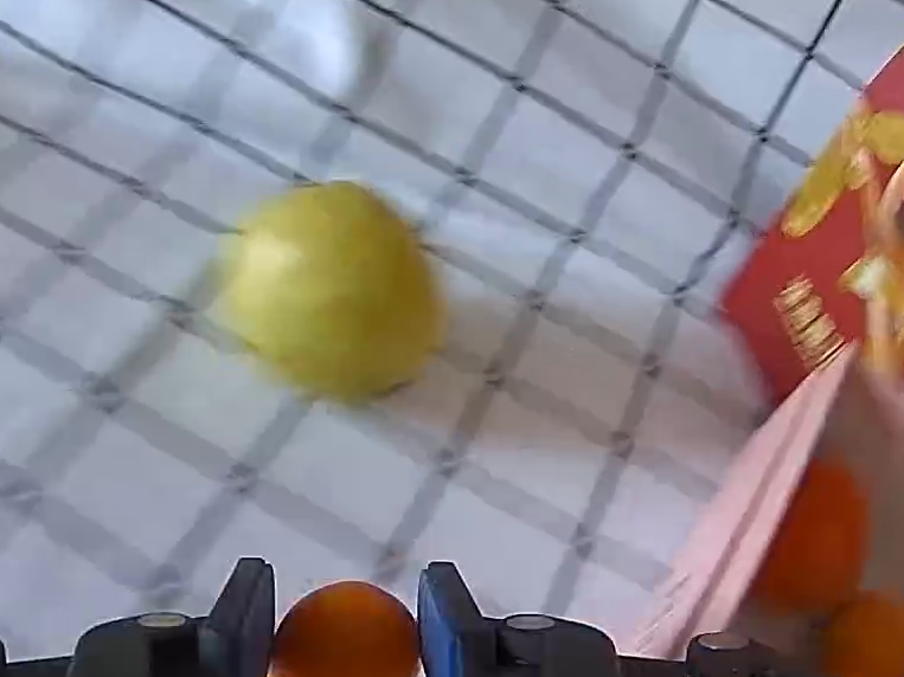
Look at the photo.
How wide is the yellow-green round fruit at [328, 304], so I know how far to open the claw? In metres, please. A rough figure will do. 0.07 metres
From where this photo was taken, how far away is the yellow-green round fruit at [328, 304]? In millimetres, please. 231 millimetres
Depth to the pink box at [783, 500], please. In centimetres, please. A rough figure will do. 19 centimetres
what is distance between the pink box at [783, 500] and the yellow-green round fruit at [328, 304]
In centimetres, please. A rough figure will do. 13 centimetres
